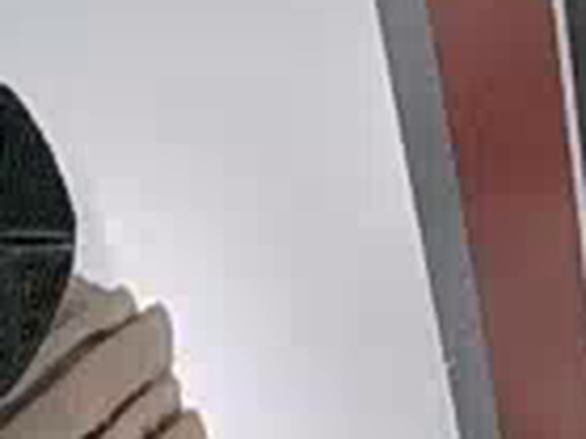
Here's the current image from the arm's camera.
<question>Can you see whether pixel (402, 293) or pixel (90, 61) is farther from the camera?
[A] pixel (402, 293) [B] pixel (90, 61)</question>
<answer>A</answer>
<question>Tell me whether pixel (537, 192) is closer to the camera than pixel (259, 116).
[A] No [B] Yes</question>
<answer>A</answer>
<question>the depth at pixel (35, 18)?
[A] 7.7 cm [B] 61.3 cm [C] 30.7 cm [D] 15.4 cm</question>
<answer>C</answer>
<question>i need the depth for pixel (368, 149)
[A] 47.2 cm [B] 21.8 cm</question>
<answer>A</answer>
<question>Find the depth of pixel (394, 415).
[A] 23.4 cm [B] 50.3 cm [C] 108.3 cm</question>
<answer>B</answer>
